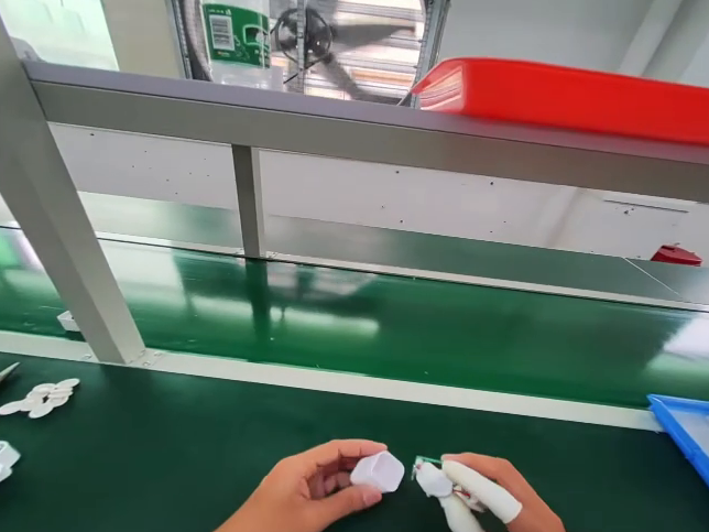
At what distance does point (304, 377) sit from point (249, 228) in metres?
0.508

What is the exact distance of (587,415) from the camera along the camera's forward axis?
1.427 feet

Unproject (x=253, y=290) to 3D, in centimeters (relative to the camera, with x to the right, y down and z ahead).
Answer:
(-26.8, 8.7, 97.3)

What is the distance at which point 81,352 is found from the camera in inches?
21.76

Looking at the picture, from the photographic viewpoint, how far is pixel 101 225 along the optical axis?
0.940 metres

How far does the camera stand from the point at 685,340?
2.731 metres

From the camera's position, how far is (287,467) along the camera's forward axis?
0.989 feet

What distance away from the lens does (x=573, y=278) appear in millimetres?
1172

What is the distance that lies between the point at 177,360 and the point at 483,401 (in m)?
0.440

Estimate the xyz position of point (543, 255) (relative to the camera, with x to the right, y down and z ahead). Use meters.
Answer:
(0.661, -0.051, 1.145)

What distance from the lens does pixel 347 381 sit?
0.480 meters

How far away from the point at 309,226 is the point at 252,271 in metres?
0.664

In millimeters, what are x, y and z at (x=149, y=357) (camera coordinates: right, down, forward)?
(-299, 180, 543)

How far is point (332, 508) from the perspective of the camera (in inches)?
10.82

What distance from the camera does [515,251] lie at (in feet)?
3.713

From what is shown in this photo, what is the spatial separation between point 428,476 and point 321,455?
3.81 inches
